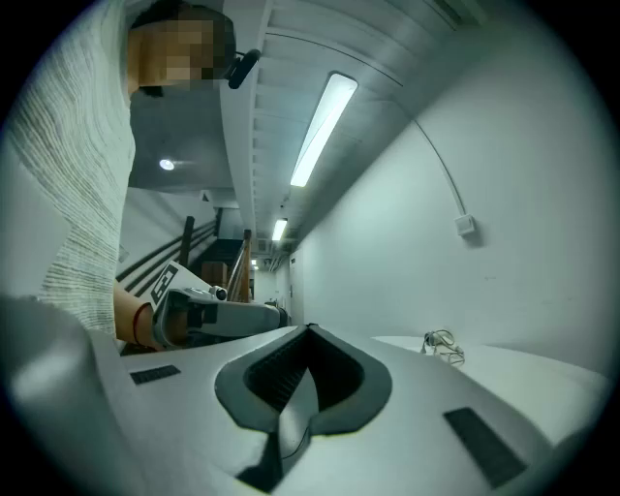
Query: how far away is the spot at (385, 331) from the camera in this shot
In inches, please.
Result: 38.7 in
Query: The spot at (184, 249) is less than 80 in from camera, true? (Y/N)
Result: N
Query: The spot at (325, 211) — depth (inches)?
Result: 90.4 in
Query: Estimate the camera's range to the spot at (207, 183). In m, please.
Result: 2.340 m
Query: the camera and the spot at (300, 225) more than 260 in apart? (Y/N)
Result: N
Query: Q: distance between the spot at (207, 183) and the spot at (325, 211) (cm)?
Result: 231.1 cm
